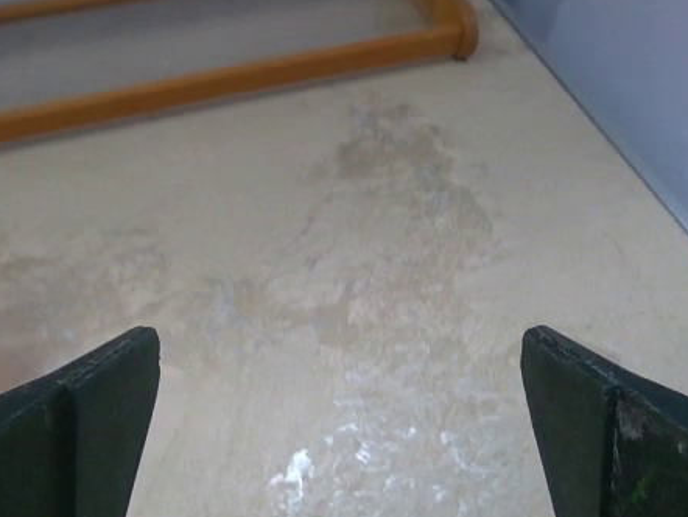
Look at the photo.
How far into the scene is point (226, 332), counting from the camera? Answer: 31.5 centimeters.
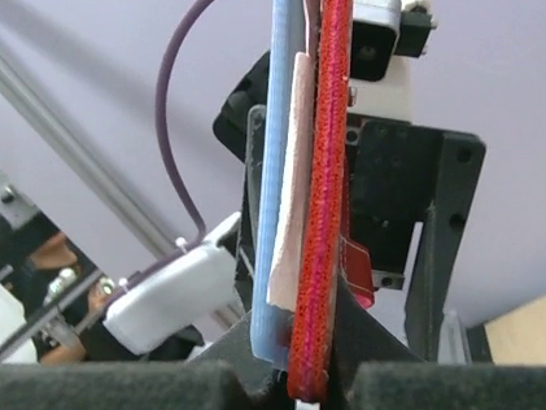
How far into the scene is point (291, 332), counting from the camera? Answer: 8.2 centimeters.
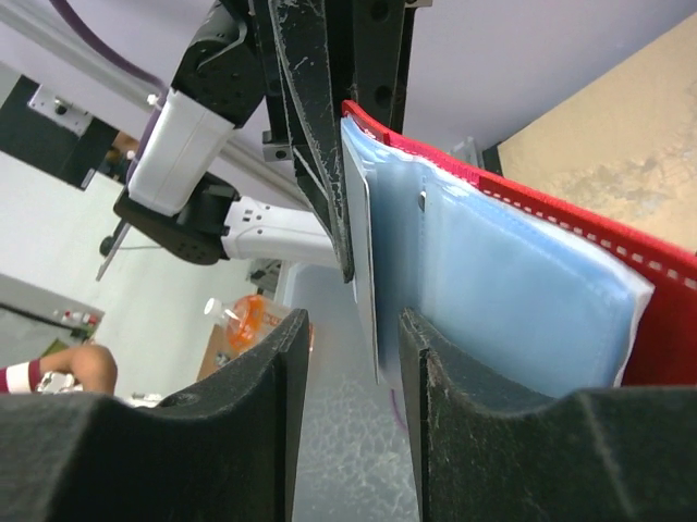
How far into the scene is point (62, 189), counting from the camera? Answer: 257.3 centimeters.
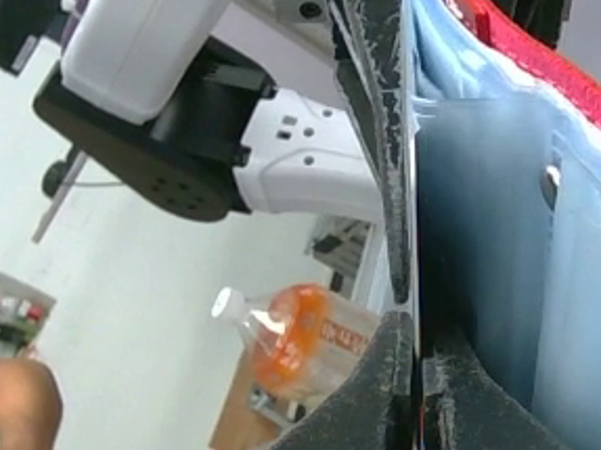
How far into the scene is point (516, 438), counting from the camera? Answer: 8.3 centimeters.
